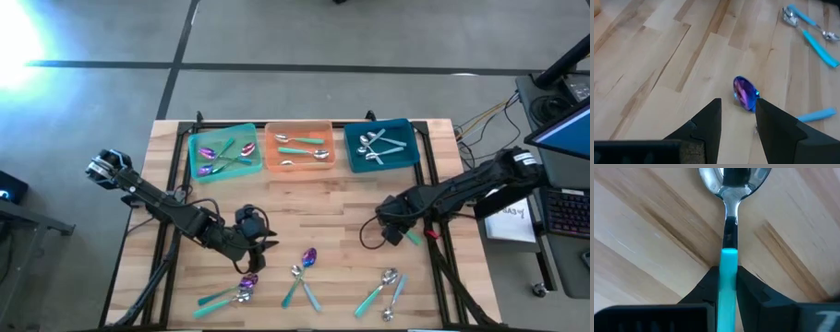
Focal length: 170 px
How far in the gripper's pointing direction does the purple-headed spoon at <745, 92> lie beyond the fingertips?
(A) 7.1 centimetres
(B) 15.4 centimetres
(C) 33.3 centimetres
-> B
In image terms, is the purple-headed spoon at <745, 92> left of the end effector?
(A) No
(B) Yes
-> A
